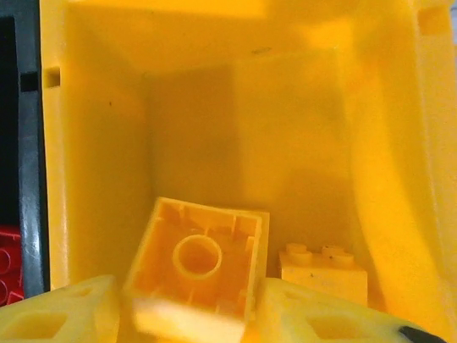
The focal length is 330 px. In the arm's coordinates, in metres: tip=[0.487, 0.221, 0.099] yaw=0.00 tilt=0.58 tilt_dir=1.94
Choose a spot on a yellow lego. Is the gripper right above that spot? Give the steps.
Yellow lego: pixel (330, 272)
Spot straight below the gripper: (188, 294)
Error right in the image ~ 0.045 m
Error up in the image ~ -0.002 m
Image right, in the arm's axes = (cos(yaw), sin(yaw)) = (cos(0.00), sin(0.00)) = (1.000, 0.000)
Image up, in the arm's axes = (-sin(yaw), cos(yaw)) = (0.000, 1.000)
Move = error right * image right + error up * image up = 0.045 * (1.000, 0.000) + (-0.002) * (0.000, 1.000) = (0.045, -0.002) m
New position = tip + move = (0.487, 0.221) + (0.045, -0.002) = (0.532, 0.219) m
Distance to move = sqrt(0.045**2 + (-0.002)**2) = 0.045 m
Lined up (within 0.02 m)? 0.045 >= 0.02, so no
